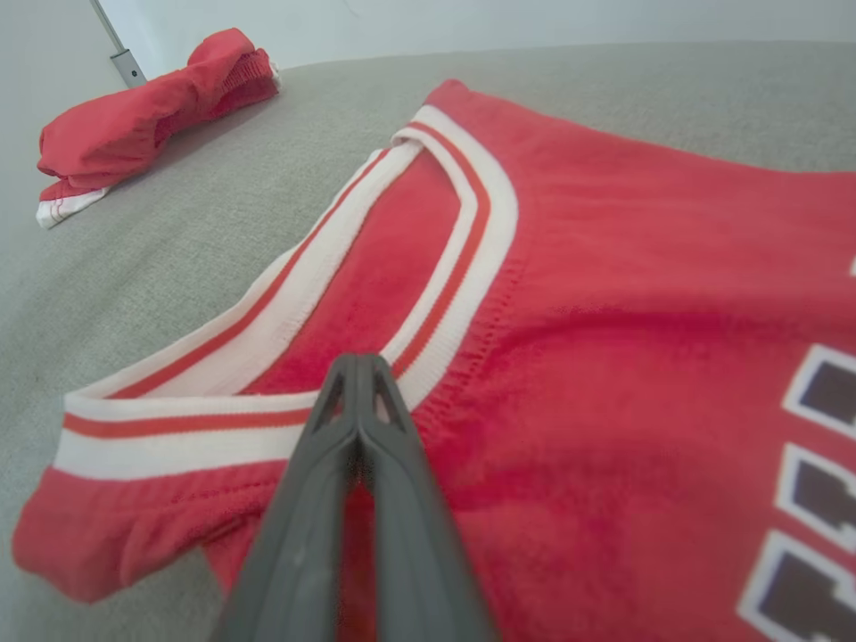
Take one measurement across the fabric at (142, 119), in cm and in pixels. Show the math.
Real size ~ 18.1 cm
Edges: (51, 174), (261, 49)
Apparent size = sqrt((261 - 51)**2 + (174 - 49)**2) = 244 px
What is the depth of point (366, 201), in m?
0.140
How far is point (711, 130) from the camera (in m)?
0.163
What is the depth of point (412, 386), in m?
0.098
